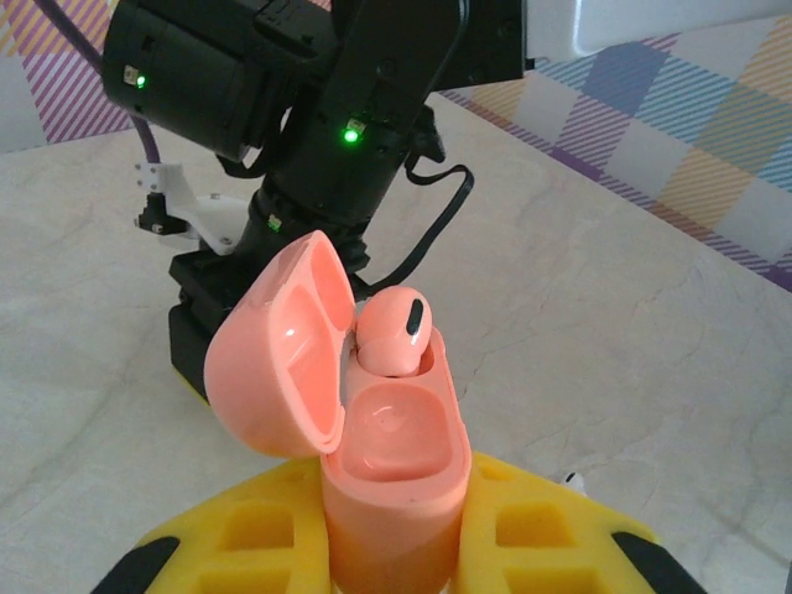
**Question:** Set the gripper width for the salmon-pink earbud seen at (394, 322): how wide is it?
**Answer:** 1.4 centimetres.

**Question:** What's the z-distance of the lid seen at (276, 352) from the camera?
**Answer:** 5.6 centimetres.

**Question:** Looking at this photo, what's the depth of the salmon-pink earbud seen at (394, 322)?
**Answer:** 9.2 centimetres.

